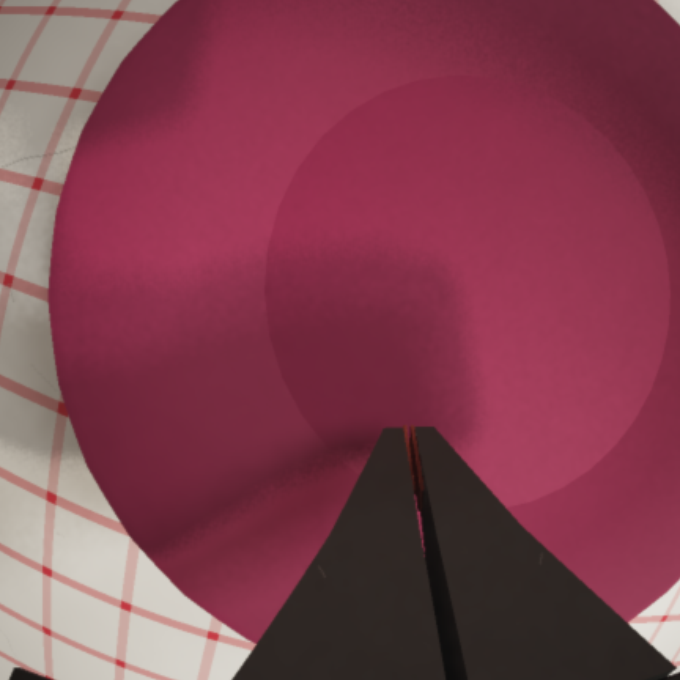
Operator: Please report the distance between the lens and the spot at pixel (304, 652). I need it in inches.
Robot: 1.7 in
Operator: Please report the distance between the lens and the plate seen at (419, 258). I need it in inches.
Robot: 4.0 in
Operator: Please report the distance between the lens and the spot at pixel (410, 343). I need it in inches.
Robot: 4.0 in
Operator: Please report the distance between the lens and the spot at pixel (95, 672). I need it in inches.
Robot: 4.2 in
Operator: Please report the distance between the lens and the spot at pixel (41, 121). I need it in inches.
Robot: 3.8 in
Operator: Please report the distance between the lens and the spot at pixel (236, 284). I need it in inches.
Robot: 3.8 in
